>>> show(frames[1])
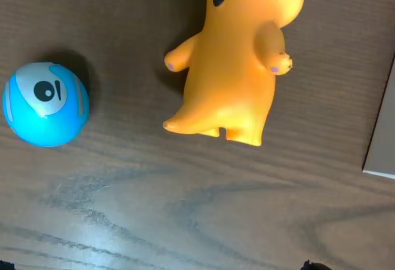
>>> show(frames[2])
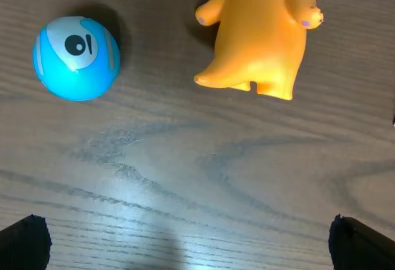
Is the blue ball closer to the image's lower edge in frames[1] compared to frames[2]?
yes

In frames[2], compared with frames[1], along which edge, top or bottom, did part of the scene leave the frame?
top

